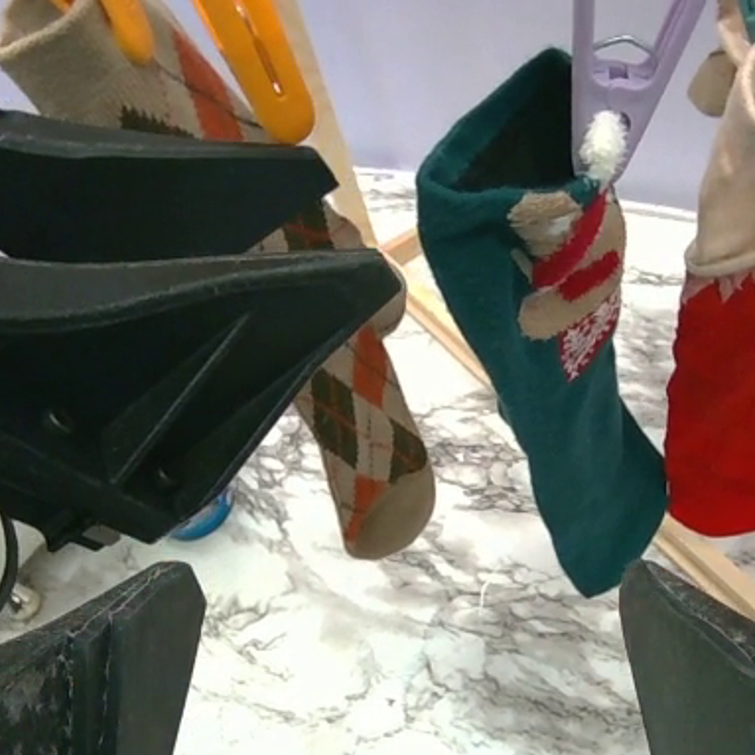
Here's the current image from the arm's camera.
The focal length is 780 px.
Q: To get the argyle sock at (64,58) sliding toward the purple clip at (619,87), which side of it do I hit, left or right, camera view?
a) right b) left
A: b) left
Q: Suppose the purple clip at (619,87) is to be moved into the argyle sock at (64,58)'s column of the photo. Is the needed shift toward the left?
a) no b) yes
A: b) yes
